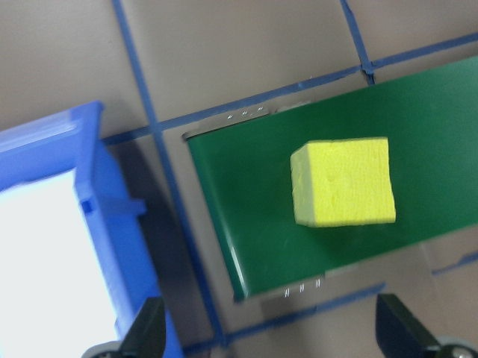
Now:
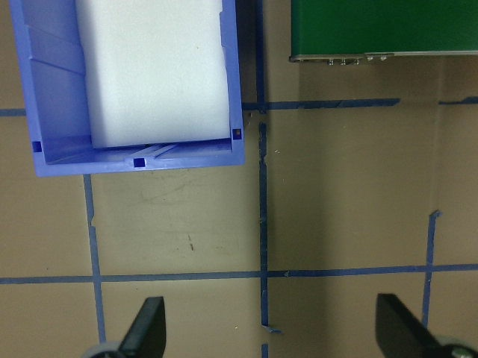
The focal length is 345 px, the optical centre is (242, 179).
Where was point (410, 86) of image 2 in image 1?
[391, 266]
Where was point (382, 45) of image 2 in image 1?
[341, 259]
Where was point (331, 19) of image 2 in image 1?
[268, 247]
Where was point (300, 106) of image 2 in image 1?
[267, 328]
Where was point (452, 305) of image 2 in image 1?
out of view
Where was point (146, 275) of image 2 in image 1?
out of view
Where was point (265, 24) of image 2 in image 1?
[196, 247]
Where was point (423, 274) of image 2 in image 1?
out of view
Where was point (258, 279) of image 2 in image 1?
out of view
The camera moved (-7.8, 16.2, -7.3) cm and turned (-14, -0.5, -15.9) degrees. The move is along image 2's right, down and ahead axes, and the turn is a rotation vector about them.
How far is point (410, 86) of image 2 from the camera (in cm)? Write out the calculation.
Same point in image 1: (391, 266)
Lens distortion: small
Corrected for the turn = (391, 266) rotated by (14, 0.5, 15.9) degrees = (371, 217)
Disparity in y = 217 - 86 = 131 px
Pixels from centre = 217 - 179 = 38 px
Depth = (focal length * move down - pixels from centre * move ahead) / disparity = (345 * 16.2 - 38 * (-7.3)) / 131 = (5589 - (-277.4)) / 131 = 5866.4 / 131 = 44.8 cm
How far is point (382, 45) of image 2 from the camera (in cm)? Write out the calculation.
Same point in image 1: (341, 259)
Lens distortion: small
Corrected for the turn = (341, 259) rotated by (14, 0.5, 15.9) degrees = (327, 198)
Disparity in y = 198 - 45 = 153 px
Pixels from centre = 198 - 179 = 19 px
Depth = (focal length * move down - pixels from centre * move ahead) / disparity = (345 * 16.2 - 19 * (-7.3)) / 153 = (5589 - (-138.7)) / 153 = 5727.7 / 153 = 37.4 cm
